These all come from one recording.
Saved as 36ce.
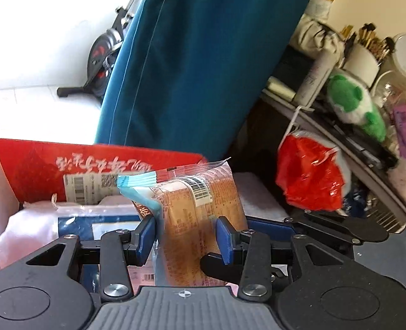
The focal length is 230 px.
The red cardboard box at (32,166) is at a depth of 24 cm.
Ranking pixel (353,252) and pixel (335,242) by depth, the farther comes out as pixel (335,242).
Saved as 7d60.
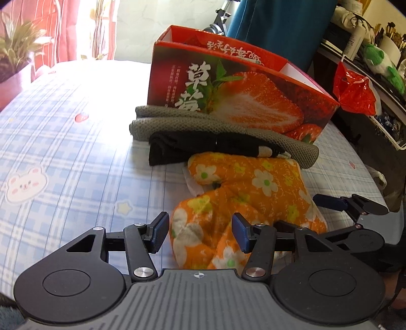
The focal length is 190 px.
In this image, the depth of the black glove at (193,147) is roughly 22 cm.
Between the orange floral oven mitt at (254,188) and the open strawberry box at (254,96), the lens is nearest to the orange floral oven mitt.
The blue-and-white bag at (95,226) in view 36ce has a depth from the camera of 23 cm.
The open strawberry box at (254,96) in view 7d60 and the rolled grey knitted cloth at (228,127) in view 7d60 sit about 6 cm from each other.
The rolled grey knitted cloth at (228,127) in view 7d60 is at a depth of 25 cm.
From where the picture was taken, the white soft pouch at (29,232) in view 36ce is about 18 cm away.
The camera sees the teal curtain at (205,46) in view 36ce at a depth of 37 cm.
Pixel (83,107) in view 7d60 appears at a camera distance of 27 cm.
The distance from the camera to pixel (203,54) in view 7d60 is 20 cm.
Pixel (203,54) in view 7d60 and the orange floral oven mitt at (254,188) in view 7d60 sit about 17 cm from each other.
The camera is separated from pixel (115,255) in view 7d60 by 15 cm.
